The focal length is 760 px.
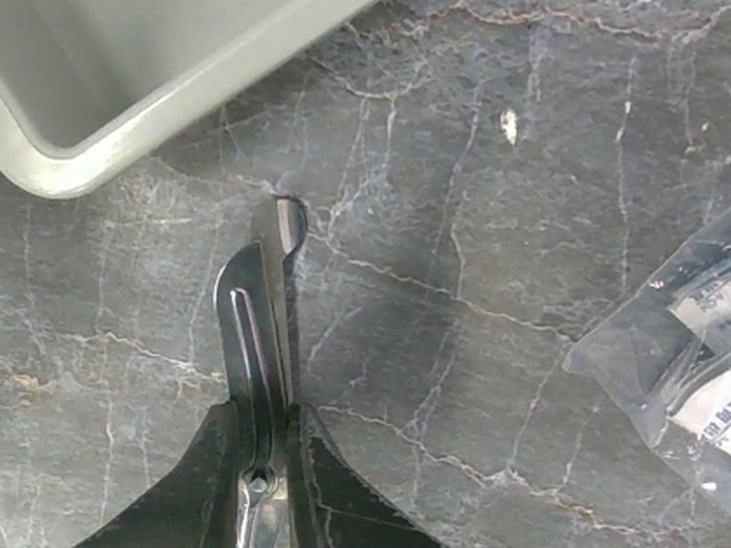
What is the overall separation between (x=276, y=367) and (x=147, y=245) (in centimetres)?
3.5

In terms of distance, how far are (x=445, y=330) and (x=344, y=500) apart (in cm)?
6.1

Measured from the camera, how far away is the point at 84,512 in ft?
0.51

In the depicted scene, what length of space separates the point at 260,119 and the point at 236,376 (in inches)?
1.97

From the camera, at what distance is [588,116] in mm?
142

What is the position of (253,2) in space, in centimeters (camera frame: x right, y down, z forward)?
(-2.1, -4.9, 13.8)

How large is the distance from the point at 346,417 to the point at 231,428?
0.03 metres

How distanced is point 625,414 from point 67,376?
0.11 meters

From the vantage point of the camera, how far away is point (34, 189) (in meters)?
0.11

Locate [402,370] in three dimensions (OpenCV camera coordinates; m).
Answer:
(0.007, 0.019, 0.150)

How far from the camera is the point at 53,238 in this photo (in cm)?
14.5

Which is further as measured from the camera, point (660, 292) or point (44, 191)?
point (660, 292)

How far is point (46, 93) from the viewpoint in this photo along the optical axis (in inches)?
4.65

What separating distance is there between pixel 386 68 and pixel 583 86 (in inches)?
1.37

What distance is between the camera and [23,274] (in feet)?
0.48

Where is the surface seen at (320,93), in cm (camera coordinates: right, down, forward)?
(-0.9, -3.3, 14.1)

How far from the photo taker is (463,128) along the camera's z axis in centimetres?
14.2

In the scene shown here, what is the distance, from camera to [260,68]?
10.6cm

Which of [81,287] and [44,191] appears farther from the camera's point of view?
[81,287]

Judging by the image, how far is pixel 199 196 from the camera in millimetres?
144
